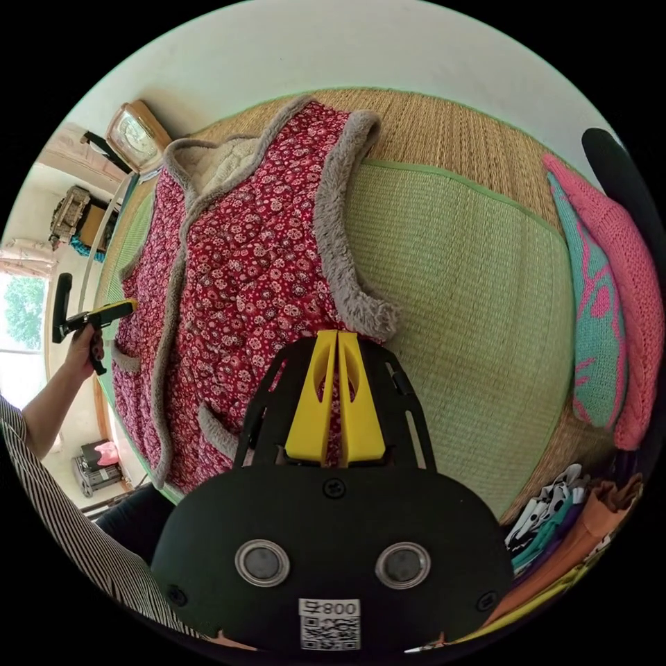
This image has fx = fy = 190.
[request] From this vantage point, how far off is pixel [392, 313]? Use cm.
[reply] approx. 14.1 centimetres
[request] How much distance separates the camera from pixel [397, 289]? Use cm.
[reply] approx. 16.8 centimetres
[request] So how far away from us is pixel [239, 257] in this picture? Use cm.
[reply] approx. 18.4 centimetres
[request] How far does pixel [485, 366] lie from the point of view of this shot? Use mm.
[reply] approx. 152 millimetres
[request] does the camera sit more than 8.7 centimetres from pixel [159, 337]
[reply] yep
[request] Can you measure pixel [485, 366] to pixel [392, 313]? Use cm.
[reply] approx. 11.1 centimetres
